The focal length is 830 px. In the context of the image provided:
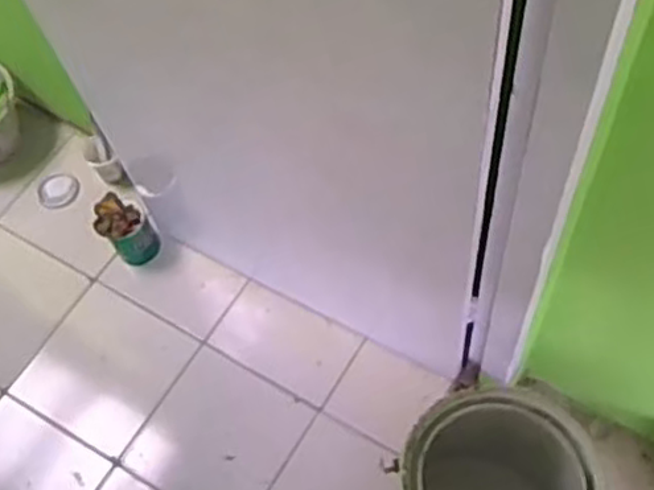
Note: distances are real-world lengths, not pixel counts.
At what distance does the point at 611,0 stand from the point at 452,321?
3.274 ft

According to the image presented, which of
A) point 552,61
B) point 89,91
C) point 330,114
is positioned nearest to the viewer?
point 552,61

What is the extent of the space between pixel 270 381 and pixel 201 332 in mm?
210

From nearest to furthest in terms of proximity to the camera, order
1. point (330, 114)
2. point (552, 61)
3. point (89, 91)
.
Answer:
point (552, 61), point (330, 114), point (89, 91)

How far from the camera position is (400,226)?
5.096ft

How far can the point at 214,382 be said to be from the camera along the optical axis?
1899mm

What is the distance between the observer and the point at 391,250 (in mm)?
1635

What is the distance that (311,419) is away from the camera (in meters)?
1.822

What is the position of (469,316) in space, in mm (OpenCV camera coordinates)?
(271, 135, 1558)

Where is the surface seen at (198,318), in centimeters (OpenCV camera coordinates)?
(-30.5, 17.9, 203.4)

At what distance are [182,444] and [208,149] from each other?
651 mm

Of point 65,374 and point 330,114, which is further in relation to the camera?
point 65,374

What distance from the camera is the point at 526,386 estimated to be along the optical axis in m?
1.759

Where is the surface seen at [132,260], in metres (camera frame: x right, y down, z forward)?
(-0.454, 0.038, 2.008)

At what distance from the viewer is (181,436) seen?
1857mm

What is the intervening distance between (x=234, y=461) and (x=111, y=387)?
1.252 feet

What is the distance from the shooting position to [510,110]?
983 mm

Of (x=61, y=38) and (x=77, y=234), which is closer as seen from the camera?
(x=61, y=38)

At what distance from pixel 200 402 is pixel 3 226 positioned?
70.2 centimetres

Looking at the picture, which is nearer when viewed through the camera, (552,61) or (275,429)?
(552,61)

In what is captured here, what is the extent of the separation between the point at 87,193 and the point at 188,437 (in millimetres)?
698

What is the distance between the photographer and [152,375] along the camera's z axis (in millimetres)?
1975

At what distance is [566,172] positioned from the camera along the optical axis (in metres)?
0.998
